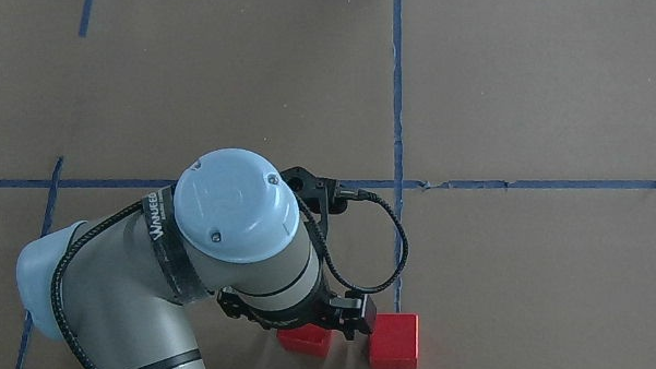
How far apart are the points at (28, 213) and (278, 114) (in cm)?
31.0
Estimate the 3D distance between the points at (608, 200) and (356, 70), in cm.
34.8
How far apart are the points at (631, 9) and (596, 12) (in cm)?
4.6
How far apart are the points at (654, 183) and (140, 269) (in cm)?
61.3
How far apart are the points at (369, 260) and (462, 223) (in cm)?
11.7
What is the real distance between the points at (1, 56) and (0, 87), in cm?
4.9
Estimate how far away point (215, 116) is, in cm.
92.9
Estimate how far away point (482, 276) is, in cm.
85.8
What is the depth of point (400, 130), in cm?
92.8
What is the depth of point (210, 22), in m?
0.98
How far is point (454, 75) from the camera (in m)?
0.95
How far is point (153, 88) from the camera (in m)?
0.94
